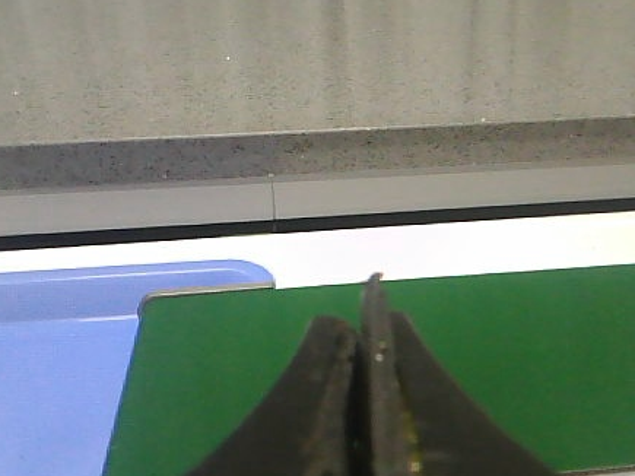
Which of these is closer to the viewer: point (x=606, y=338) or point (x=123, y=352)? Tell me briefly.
Point (x=606, y=338), it seems.
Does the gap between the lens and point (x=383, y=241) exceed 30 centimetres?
Yep.
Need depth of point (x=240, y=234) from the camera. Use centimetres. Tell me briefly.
Depth: 60.6 centimetres.
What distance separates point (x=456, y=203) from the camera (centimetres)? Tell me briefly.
That's 60.1 centimetres.
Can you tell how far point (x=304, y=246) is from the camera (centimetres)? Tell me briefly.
It's about 58.7 centimetres away.
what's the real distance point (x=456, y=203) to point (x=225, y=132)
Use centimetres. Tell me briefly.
~20.0 centimetres
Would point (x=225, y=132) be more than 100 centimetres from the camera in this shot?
Nope.
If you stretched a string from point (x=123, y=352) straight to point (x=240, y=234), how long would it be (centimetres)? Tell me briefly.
Just about 15.5 centimetres.
